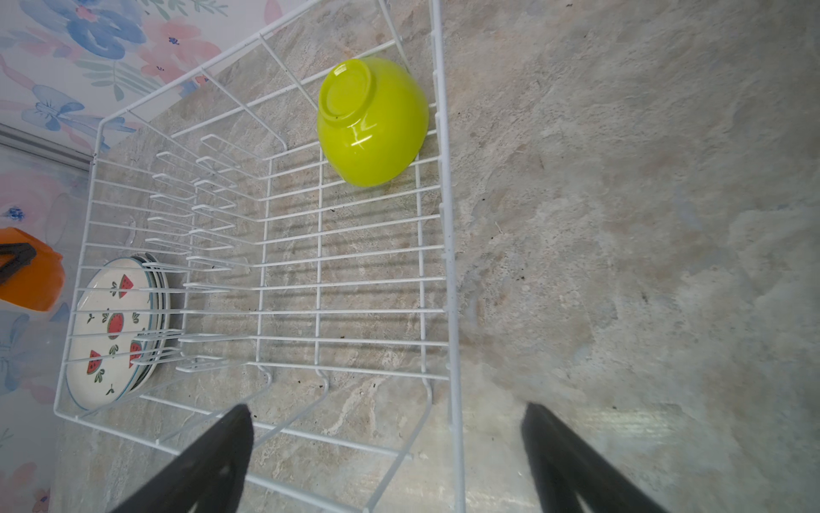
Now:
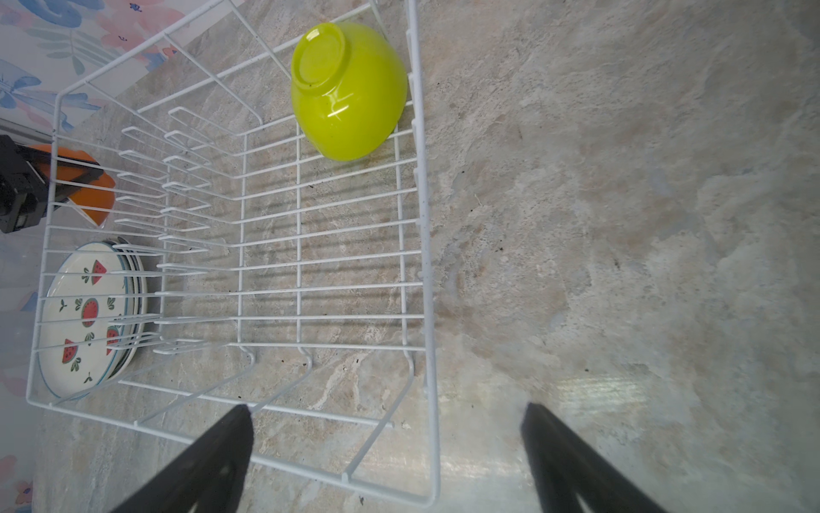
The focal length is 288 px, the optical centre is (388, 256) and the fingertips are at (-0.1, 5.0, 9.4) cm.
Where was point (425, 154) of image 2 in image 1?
[450, 183]
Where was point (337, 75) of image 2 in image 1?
[362, 107]
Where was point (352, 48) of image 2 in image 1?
[377, 83]
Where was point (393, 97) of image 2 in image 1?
[415, 127]
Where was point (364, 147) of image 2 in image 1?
[385, 174]
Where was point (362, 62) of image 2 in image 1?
[386, 95]
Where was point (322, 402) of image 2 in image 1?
[337, 426]
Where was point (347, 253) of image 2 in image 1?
[366, 276]
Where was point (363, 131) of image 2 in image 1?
[385, 159]
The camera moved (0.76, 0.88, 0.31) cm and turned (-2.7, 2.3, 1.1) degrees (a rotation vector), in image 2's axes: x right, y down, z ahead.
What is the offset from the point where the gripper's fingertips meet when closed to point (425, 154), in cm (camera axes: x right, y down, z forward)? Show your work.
Same point in image 1: (450, 183)
Lens distortion: small, but non-square pixels can throw off triangulation
Depth by eye ≈ 16.3 cm
Right of the camera ≈ 2.1 cm
Down from the camera ≈ -5.5 cm
From the fingertips = (right, down, depth) - fingertips = (2.1, -5.5, 16.3) - (-0.1, 5.0, 9.4) = (2.2, -10.5, 6.9) cm
Between the fingers? no
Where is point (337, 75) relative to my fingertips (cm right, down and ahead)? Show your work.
Same point in image 1: (362, 107)
Lens distortion: small, but non-square pixels can throw off triangulation
Depth by eye ≈ 22.2 cm
Right of the camera ≈ -3.9 cm
Down from the camera ≈ -13.2 cm
From the fingertips = (right, down, depth) - fingertips = (-3.9, -13.2, 22.2) - (-0.1, 5.0, 9.4) = (-3.8, -18.2, 12.8) cm
Between the fingers? no
